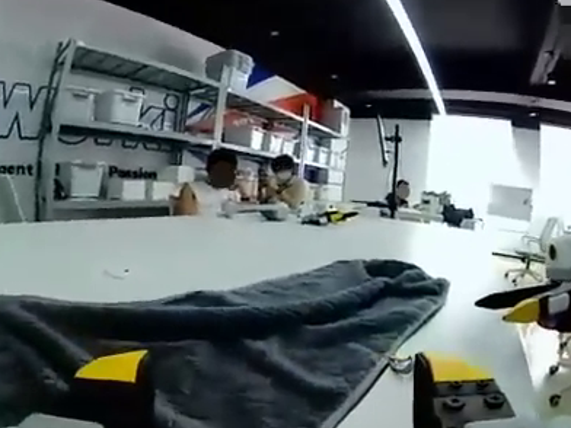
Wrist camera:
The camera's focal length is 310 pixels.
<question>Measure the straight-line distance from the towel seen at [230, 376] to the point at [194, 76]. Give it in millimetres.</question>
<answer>2742 mm</answer>
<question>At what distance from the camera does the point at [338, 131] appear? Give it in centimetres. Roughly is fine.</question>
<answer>534 cm</answer>
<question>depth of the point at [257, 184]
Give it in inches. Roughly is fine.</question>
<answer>130 in</answer>
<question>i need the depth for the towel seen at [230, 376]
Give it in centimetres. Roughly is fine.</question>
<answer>22 cm</answer>
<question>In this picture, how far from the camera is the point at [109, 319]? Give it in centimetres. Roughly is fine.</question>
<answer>25 cm</answer>
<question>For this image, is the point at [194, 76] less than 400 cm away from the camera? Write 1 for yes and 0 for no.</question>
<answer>1</answer>
